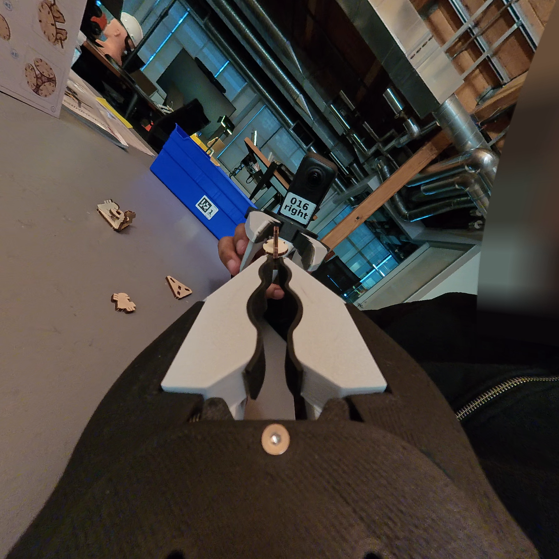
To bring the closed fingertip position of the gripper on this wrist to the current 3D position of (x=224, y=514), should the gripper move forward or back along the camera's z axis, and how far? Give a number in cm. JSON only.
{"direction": "back", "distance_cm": 11.2}

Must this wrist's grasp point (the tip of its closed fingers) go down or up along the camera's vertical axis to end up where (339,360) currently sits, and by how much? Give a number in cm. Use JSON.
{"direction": "down", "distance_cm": 3.9}

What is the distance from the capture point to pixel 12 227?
141mm

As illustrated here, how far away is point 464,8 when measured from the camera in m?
2.20

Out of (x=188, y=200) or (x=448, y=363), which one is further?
(x=188, y=200)

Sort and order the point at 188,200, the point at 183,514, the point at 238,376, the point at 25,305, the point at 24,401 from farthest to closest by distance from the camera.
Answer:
the point at 188,200, the point at 25,305, the point at 24,401, the point at 238,376, the point at 183,514

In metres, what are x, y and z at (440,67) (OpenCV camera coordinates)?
(1.425, -1.882, 2.078)

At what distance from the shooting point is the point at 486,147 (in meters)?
2.29

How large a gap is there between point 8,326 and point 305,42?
5462 millimetres

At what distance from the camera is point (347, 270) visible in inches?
112.09

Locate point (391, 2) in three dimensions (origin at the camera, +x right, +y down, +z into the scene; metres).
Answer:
(0.944, -2.338, 1.977)

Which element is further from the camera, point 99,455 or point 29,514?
point 29,514

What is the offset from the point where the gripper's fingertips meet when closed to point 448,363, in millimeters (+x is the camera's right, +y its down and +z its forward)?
(191, 109, 111)

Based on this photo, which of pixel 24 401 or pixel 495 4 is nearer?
pixel 24 401

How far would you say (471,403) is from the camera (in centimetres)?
22.0

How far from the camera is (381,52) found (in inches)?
87.64

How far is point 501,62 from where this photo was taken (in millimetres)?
2286

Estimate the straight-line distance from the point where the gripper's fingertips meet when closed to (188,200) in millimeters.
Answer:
411

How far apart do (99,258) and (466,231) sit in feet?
13.35

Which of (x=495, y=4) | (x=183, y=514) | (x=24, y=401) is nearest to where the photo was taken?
(x=183, y=514)

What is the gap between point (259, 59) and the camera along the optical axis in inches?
185.78

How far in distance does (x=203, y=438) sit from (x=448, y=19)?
394.8cm

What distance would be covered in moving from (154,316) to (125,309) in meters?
0.02

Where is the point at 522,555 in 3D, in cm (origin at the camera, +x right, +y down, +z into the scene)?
(4.1, 4.6, 3.9)

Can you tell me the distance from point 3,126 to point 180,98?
159.01 inches

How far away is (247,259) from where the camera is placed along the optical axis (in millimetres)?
217

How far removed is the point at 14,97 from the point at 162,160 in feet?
0.74
